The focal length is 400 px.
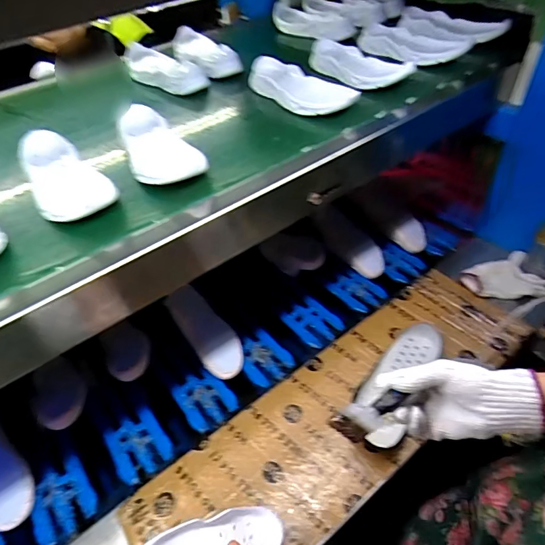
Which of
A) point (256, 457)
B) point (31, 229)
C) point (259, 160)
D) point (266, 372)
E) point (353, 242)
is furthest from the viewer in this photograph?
point (353, 242)

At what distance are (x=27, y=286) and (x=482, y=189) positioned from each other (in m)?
1.051

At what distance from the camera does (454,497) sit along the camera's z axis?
64.6 cm

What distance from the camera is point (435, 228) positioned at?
100.3cm

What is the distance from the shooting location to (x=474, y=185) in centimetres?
106.1

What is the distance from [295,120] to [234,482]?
58.6 centimetres

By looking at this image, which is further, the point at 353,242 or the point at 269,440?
the point at 353,242

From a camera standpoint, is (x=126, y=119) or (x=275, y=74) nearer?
(x=126, y=119)

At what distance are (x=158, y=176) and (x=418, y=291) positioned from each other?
1.940ft

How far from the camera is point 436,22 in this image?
795 mm

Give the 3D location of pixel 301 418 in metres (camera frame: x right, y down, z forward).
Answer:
(0.049, 0.250, 0.695)

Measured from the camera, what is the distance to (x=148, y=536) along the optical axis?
1.938 ft

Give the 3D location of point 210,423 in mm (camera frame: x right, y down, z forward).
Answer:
(-113, 274, 733)

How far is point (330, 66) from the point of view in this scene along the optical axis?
2.387ft

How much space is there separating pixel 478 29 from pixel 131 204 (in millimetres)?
719

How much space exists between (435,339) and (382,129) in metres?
0.389

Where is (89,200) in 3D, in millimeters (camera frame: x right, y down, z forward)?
(-227, -90, 502)

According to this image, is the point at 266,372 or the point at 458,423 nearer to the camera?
the point at 458,423

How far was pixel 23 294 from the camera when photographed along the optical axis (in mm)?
451

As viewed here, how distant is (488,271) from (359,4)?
2.106 ft

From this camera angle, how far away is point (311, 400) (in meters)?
0.720

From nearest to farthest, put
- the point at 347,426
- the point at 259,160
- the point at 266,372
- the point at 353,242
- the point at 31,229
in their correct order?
the point at 347,426, the point at 31,229, the point at 259,160, the point at 266,372, the point at 353,242

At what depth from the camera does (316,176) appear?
1.879 feet
